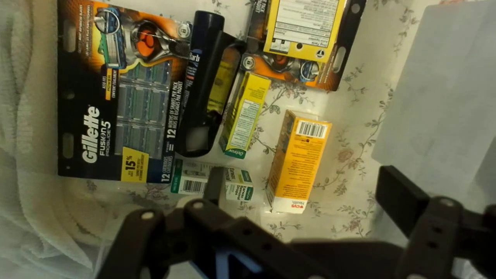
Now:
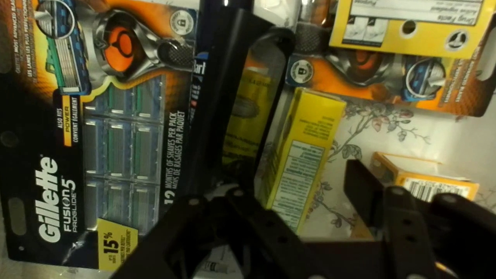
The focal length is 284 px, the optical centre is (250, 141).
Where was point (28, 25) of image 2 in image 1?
[89, 24]
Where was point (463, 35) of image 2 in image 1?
[322, 51]
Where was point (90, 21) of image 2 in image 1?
[129, 26]
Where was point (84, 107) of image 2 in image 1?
[120, 76]
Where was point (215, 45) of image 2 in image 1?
[206, 47]
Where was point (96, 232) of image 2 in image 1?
[121, 156]
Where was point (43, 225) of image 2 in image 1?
[85, 151]
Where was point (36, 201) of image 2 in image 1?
[82, 135]
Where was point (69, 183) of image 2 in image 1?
[107, 123]
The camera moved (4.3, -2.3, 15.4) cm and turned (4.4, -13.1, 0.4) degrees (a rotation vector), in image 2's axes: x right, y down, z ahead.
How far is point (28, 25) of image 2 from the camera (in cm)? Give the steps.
Match in image 1: (89, 24)
Lens distortion: small
With the camera's turn undone = (89, 24) rotated by (-4.4, 13.1, -0.4) degrees = (168, 59)
Parallax in x = 168 - 28 = 140 px
Pixels from centre = 168 - 250 = -82 px
Depth = (focal length · move right - pixels from centre · move ahead) / parallax = (284 · 4.3 - (-82) · 15.4) / 140 = (1221.2 - (-1262.8)) / 140 = 2484 / 140 = 17.7 cm
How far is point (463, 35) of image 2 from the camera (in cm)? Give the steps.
Match in image 1: (322, 51)
Lens distortion: small
With the camera's turn undone = (322, 51) rotated by (-4.4, 13.1, -0.4) degrees = (394, 67)
Parallax in x = 394 - 463 = -69 px
Pixels from centre = 394 - 250 = 144 px
Depth = (focal length · move right - pixels from centre · move ahead) / parallax = (284 · 4.3 - 144 · 15.4) / (-69) = (1221.2 - 2217.6) / (-69) = -996.4 / (-69) = 14.4 cm
